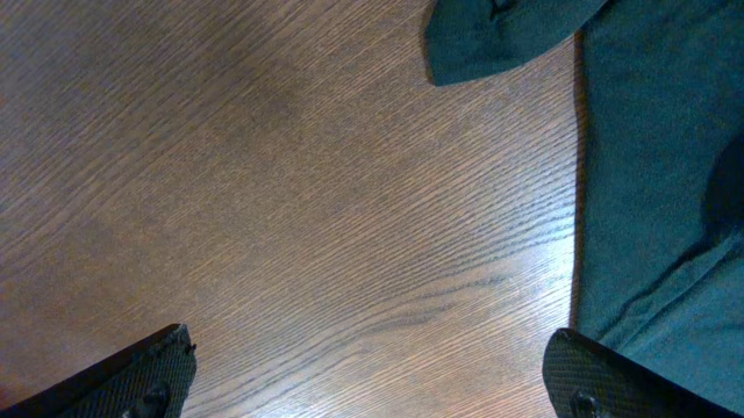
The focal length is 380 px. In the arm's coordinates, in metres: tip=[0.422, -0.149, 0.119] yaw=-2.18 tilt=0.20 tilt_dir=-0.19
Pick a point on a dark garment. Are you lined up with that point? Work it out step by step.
Dark garment: pixel (659, 308)
Where the gripper would land: (388, 216)
Gap right in the picture ~ 0.158 m
Gap up in the picture ~ -0.051 m
Picture right, in the arm's axes = (cos(yaw), sin(yaw)) = (cos(-2.18), sin(-2.18)) = (-0.572, -0.820)
Picture up, in the arm's axes = (-sin(yaw), cos(yaw)) = (0.820, -0.572)
Move = gap right * picture right + gap up * picture up = 0.158 * (-0.572, -0.820) + (-0.051) * (0.820, -0.572) = (-0.132, -0.100) m
New position = tip + move = (0.422, -0.149) + (-0.132, -0.100) = (0.290, -0.249) m
Distance to move = sqrt((-0.132)**2 + (-0.100)**2) = 0.166 m
Lined up (within 0.02 m)? 0.166 >= 0.02, so no
